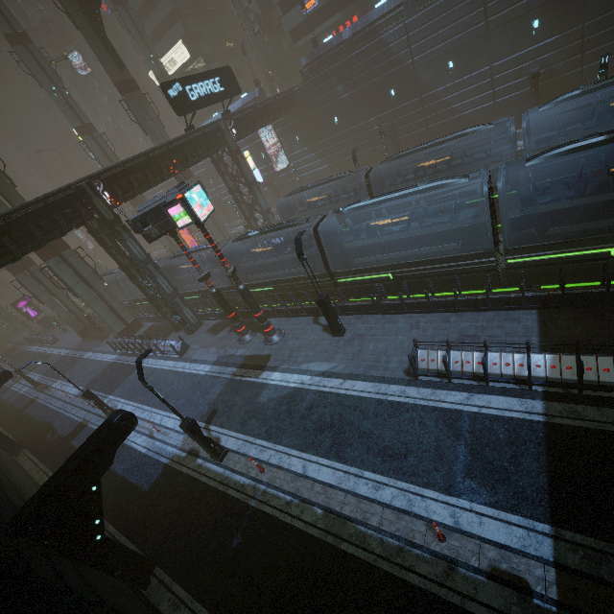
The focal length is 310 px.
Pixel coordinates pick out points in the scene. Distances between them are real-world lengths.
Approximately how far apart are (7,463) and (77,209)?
1569 centimetres

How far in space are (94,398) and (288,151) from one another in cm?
3497

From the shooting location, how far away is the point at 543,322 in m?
11.6

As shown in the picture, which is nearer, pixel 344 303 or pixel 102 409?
pixel 344 303

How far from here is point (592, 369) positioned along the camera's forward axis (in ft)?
29.8

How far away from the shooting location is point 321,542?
29.6ft

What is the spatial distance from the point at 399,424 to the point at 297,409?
450cm

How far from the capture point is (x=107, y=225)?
1947cm

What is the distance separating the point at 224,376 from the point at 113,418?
8.17 metres

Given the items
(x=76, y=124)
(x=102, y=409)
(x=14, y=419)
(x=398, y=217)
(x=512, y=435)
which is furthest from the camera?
(x=76, y=124)

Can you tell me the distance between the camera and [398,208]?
2039cm

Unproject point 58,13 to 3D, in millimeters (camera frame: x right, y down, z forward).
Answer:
(-46401, -54626, 57219)

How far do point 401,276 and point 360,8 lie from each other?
3886cm

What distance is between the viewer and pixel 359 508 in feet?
30.5

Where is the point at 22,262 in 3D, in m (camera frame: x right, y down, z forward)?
(-29.01, -4.55, 31.31)

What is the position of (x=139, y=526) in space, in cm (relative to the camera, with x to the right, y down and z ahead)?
(-666, 872, 1221)

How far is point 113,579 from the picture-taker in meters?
10.2

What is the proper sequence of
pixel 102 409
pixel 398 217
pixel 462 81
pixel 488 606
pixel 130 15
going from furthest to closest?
pixel 130 15, pixel 462 81, pixel 102 409, pixel 398 217, pixel 488 606

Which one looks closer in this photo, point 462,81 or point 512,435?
point 512,435

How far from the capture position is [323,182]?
74.5ft

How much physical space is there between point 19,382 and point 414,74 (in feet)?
170

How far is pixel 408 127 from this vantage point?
3231 cm

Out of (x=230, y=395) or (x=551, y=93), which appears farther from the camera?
(x=551, y=93)
